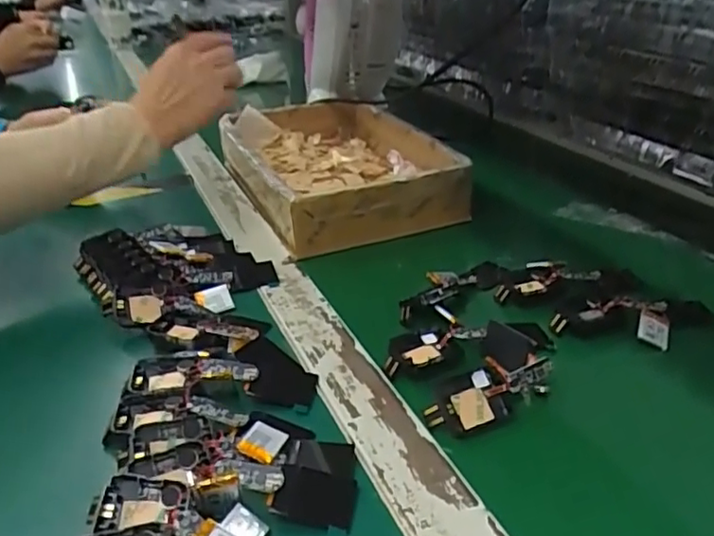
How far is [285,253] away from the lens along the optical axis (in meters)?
0.522

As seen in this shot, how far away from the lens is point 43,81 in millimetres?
1233

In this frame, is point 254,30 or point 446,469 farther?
point 254,30

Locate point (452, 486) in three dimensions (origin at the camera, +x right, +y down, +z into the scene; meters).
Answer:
(0.046, 0.106, 0.300)

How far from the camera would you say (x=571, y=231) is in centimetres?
57.6

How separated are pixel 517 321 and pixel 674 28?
382 mm

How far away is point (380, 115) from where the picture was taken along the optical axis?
0.733 metres

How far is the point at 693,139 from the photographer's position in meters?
0.615

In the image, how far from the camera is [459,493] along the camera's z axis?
0.296 metres

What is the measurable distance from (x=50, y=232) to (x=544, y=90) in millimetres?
622

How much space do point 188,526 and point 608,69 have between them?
624 millimetres

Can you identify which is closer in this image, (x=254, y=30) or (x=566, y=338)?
(x=566, y=338)

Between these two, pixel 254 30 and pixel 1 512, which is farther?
pixel 254 30

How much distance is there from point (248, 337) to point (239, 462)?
10.7 centimetres

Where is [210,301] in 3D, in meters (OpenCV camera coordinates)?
(-0.105, 0.024, 0.440)

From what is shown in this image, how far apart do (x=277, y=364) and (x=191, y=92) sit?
1.156ft

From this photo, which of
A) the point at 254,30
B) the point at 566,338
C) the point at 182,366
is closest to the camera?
the point at 182,366

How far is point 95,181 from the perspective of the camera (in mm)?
505

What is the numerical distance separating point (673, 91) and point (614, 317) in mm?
319

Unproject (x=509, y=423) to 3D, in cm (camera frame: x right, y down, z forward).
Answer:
(8.6, 8.7, 34.6)

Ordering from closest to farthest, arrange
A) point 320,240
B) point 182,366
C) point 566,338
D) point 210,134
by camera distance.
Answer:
point 182,366, point 566,338, point 320,240, point 210,134

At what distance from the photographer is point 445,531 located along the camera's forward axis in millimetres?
277

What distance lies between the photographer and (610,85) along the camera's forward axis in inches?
26.78
